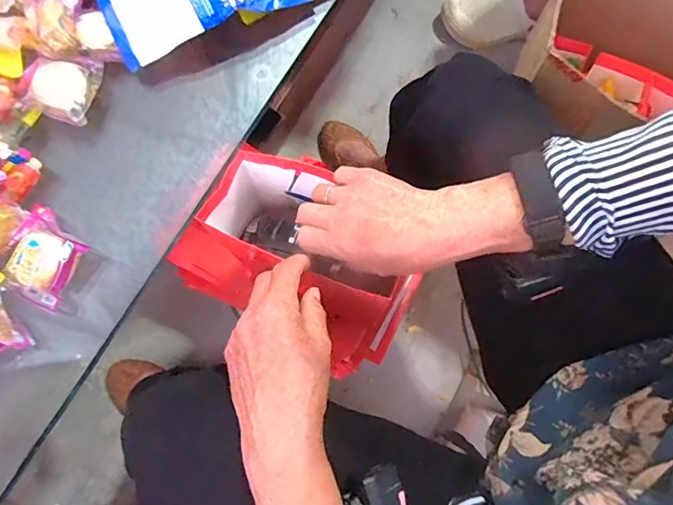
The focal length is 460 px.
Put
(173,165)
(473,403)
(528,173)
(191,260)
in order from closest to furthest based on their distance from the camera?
(528,173) < (173,165) < (191,260) < (473,403)

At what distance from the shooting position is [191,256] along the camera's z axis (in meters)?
0.667

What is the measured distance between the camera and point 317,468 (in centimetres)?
28.5

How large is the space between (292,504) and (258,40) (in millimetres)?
394

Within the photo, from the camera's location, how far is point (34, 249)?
1.106 ft

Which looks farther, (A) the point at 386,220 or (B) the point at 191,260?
(B) the point at 191,260

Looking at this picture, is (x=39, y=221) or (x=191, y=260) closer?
(x=39, y=221)

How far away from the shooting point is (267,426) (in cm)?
29.4

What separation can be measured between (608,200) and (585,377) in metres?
0.155

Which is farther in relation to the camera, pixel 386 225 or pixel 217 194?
pixel 217 194

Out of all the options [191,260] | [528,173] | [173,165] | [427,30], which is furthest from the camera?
[427,30]

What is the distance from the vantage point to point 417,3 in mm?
999

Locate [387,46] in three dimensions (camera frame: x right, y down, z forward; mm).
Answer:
(110, -441, 979)

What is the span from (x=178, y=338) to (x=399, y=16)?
80.4cm

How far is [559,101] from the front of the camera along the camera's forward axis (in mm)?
508

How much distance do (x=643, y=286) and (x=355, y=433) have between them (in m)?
0.287

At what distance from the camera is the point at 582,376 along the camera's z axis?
373 millimetres

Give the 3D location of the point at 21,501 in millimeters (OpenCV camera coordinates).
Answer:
(-506, 400, 734)

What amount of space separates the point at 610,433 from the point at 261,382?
0.254m

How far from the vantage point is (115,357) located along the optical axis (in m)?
0.818

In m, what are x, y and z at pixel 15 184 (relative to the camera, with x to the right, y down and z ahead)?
(-0.253, -0.054, 0.360)

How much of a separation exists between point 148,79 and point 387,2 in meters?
0.739

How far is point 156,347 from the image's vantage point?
78.2 cm
